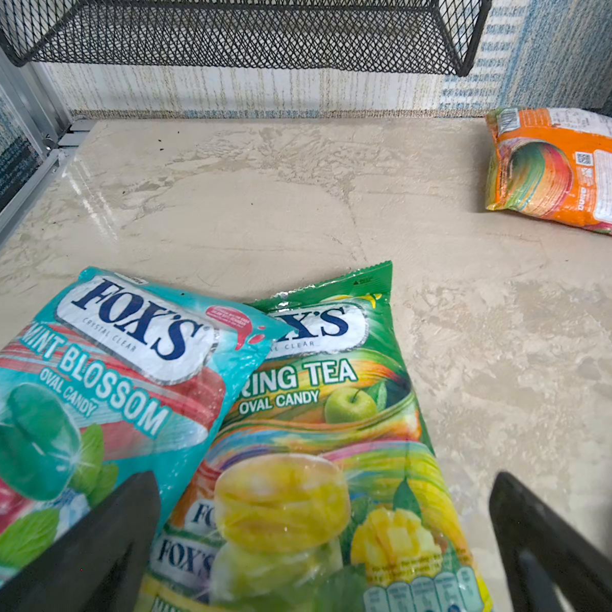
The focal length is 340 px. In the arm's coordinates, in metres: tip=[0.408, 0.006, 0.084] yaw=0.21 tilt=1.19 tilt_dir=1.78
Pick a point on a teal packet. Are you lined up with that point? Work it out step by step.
Teal packet: pixel (72, 403)
Spot straight below the gripper: (317, 525)
Offset right in the image ≈ -0.098 m
Offset up in the image ≈ 0.039 m
Image right, in the arm's axes = (cos(yaw), sin(yaw)) = (cos(0.21), sin(0.21)) = (0.978, 0.208)
Image up, in the arm's axes = (-sin(yaw), cos(yaw)) = (-0.208, 0.978)
Move = offset right * image right + offset up * image up = -0.098 * (0.978, 0.208) + 0.039 * (-0.208, 0.978) = (-0.104, 0.018) m
New position = tip + move = (0.408, 0.006) + (-0.104, 0.018) = (0.304, 0.024) m
Length of the move = sqrt((-0.104)^2 + 0.018^2) = 0.106 m
Lined up (within 0.02 m)? 0.106 >= 0.02, so no
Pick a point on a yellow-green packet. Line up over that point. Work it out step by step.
Yellow-green packet: pixel (305, 450)
Spot straight below the gripper: (317, 525)
Offset right in the image ≈ -0.004 m
Offset up in the image ≈ 0.024 m
Image right, in the arm's axes = (cos(yaw), sin(yaw)) = (cos(0.21), sin(0.21)) = (0.978, 0.208)
Image up, in the arm's axes = (-sin(yaw), cos(yaw)) = (-0.208, 0.978)
Move = offset right * image right + offset up * image up = -0.004 * (0.978, 0.208) + 0.024 * (-0.208, 0.978) = (-0.009, 0.023) m
New position = tip + move = (0.408, 0.006) + (-0.009, 0.023) = (0.399, 0.029) m
Length of the move = sqrt((-0.009)^2 + 0.023^2) = 0.025 m
Lined up before the move (within 0.02 m)? 0.025 >= 0.02, so no
